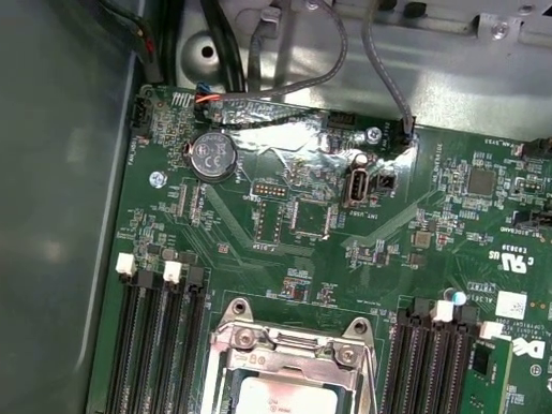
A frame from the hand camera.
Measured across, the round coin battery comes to 0.021m.
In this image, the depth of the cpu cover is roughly 0.187m.
